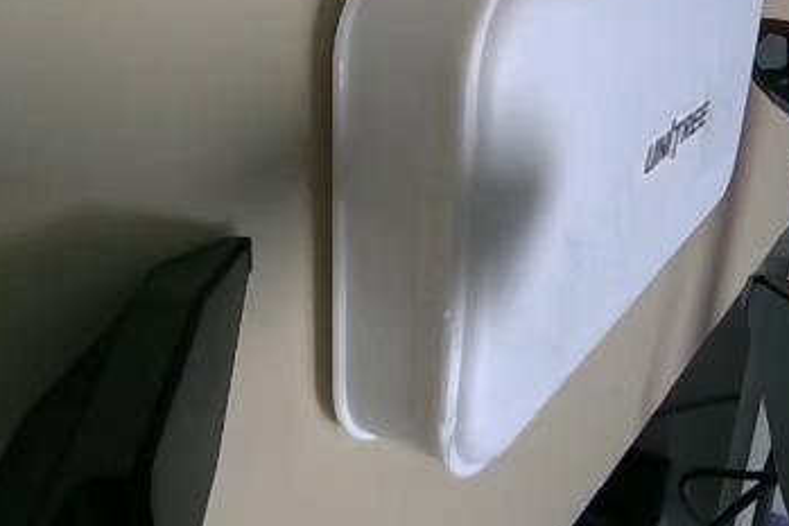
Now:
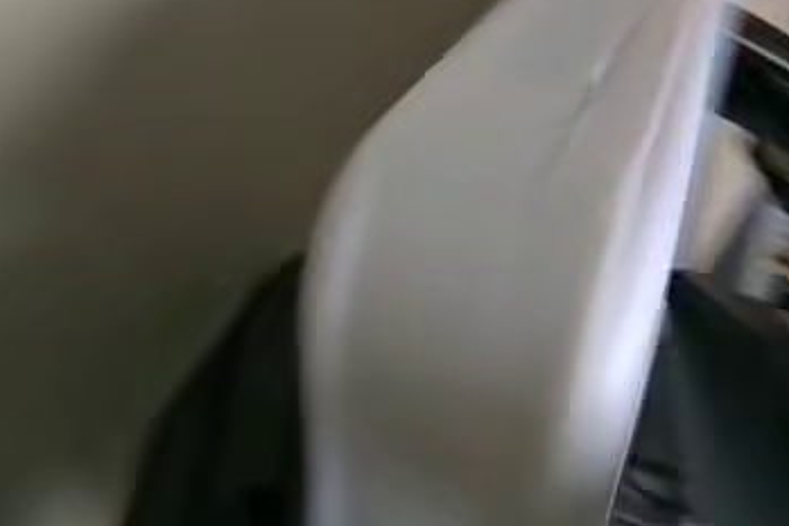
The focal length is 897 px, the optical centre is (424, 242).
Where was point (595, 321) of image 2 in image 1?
[513, 32]
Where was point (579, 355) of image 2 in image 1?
[501, 50]
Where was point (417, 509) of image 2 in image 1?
[398, 147]
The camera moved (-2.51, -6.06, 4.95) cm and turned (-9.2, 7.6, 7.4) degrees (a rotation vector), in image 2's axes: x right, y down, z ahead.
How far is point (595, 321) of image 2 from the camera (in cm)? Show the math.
In image 1: (513, 32)
Lens distortion: small
Corrected for the turn = (513, 32) rotated by (9.2, -7.6, -7.4) degrees = (357, -129)
Shift in y = -129 - 321 = -450 px
Pixels from centre = -129 - 242 = -371 px
Depth = (focal length × move down - pixels from centre × move ahead) / shift = (897 × (-6.06) - (-371) × 4.95) / (-450) = (-5435.82 - (-1836.45)) / (-450) = -3599.37 / (-450) = 8.0 cm
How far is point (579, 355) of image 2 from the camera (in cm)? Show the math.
In image 1: (501, 50)
Lens distortion: small
Corrected for the turn = (501, 50) rotated by (9.2, -7.6, -7.4) degrees = (346, -108)
Shift in y = -108 - 355 = -463 px
Pixels from centre = -108 - 242 = -350 px
Depth = (focal length × move down - pixels from centre × move ahead) / shift = (897 × (-6.06) - (-350) × 4.95) / (-463) = (-5435.82 - (-1732.5)) / (-463) = -3703.32 / (-463) = 8.0 cm
